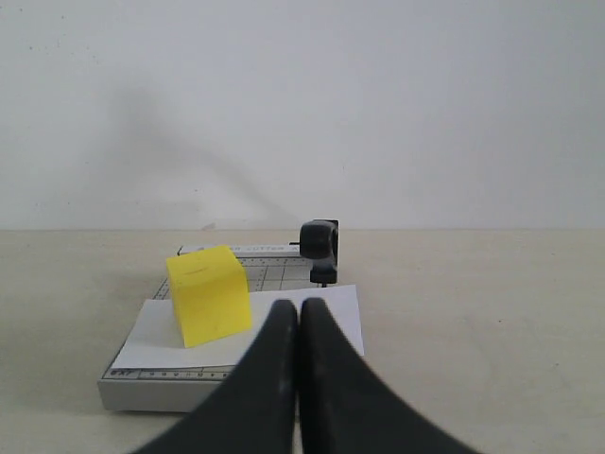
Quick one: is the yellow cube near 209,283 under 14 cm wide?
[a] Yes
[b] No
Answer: [a] Yes
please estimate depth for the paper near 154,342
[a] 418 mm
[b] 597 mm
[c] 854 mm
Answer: [a] 418 mm
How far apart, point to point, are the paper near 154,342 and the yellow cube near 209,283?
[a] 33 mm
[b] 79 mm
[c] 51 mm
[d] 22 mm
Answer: [b] 79 mm
